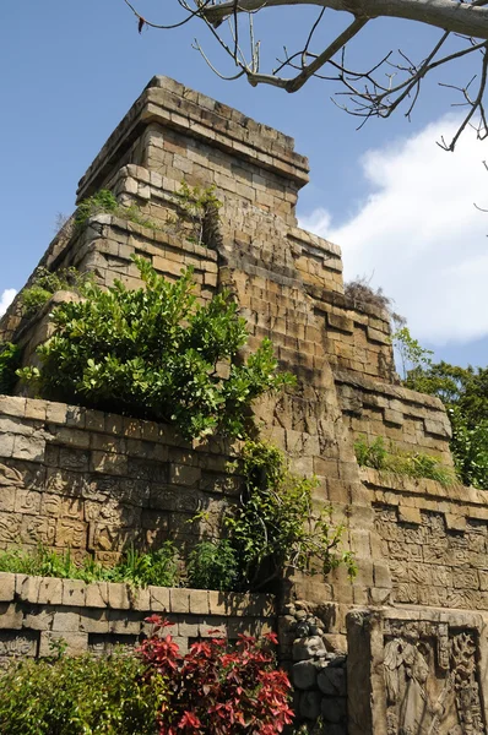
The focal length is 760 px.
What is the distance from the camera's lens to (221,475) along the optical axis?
28.7ft

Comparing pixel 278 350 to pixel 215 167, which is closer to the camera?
pixel 278 350

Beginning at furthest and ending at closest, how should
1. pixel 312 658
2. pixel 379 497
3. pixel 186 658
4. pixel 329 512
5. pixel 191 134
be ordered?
pixel 191 134 > pixel 379 497 > pixel 329 512 > pixel 312 658 > pixel 186 658

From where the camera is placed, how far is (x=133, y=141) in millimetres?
12758

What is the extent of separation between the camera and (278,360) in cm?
979

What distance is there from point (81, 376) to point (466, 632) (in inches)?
186

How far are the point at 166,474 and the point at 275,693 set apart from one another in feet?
9.17

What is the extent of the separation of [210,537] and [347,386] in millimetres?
3897

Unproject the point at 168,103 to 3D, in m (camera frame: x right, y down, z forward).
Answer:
(-1.22, -4.28, 12.25)

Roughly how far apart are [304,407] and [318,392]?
15.2 inches

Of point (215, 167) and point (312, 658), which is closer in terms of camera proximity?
point (312, 658)

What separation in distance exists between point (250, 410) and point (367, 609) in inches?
115

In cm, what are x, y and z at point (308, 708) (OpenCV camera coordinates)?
(60, 320, 709)

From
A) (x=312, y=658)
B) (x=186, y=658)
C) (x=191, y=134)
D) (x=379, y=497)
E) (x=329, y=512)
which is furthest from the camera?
(x=191, y=134)

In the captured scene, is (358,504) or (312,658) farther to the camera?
(358,504)

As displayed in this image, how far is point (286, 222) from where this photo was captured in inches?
518

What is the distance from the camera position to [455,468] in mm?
12227

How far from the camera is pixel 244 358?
9.40 m

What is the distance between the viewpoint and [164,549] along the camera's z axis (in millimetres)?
7938

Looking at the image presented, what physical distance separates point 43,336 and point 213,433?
2333 millimetres

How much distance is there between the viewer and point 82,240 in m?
10.2

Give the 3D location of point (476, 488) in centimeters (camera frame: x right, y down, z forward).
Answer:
(370, 192, 1203)

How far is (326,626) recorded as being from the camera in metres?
7.81
